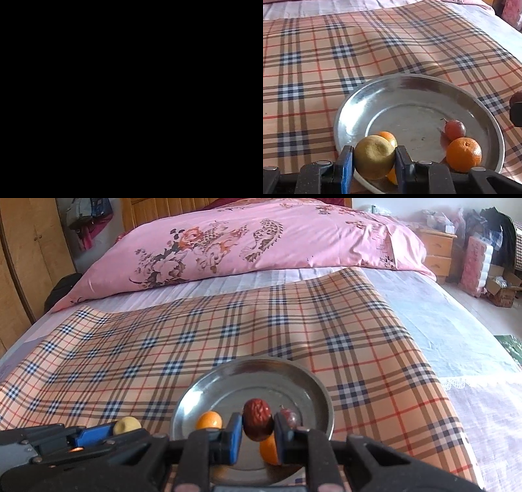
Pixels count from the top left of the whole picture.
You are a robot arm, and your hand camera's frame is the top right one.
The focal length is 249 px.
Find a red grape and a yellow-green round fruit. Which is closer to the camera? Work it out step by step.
Red grape: at (455, 128), depth ≈ 30.1 cm
Yellow-green round fruit: at (375, 157), depth ≈ 13.6 cm
Compare the depths: 13.6 < 30.1
Closer to the camera: yellow-green round fruit
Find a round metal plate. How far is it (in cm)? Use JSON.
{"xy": [411, 94], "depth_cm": 36.2}
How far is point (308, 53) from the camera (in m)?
0.45
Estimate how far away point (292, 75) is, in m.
0.39
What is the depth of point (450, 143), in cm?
28.0
